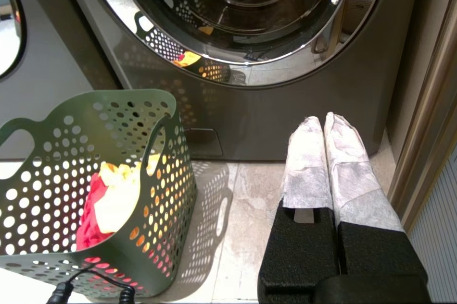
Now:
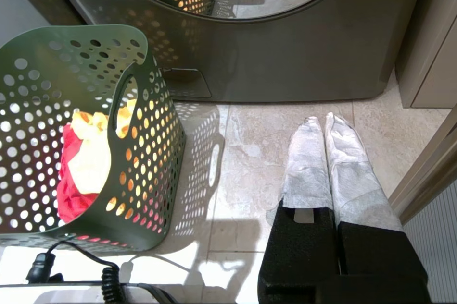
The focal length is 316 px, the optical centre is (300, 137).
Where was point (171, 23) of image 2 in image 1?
[194, 90]
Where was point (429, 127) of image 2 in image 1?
hidden
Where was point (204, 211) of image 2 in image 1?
[210, 259]
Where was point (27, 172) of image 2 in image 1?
[55, 214]
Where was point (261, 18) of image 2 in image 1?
[268, 85]
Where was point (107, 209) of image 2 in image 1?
[130, 237]
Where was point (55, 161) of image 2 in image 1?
[79, 207]
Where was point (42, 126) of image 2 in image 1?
[74, 174]
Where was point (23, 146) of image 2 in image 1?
[57, 190]
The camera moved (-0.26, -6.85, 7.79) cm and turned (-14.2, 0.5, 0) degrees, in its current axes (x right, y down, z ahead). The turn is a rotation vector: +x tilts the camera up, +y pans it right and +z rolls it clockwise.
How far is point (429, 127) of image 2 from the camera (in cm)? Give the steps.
In image 1: hidden, so can't triangulate
Depth: about 80.2 cm
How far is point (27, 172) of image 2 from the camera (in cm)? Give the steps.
In image 1: (55, 214)
Lens distortion: too large to triangulate
Depth: about 58.1 cm
